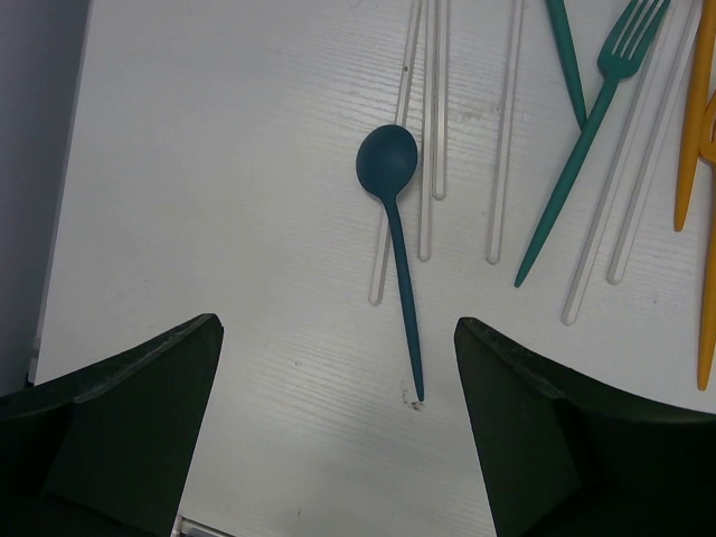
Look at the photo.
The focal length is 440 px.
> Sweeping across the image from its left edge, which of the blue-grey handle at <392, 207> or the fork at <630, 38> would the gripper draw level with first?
the blue-grey handle
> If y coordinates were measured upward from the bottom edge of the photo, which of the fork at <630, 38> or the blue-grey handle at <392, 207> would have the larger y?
the fork
